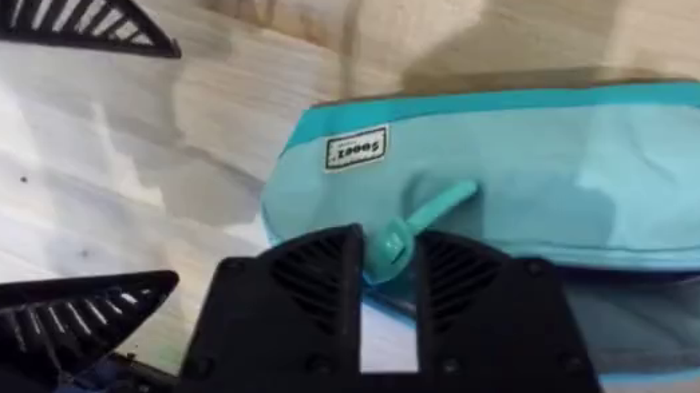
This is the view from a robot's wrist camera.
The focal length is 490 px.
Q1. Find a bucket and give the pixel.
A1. I don't see a bucket.

Q2. camera to the small white label distance pls
Use a full sentence.
A2. The small white label is at a depth of 0.233 meters.

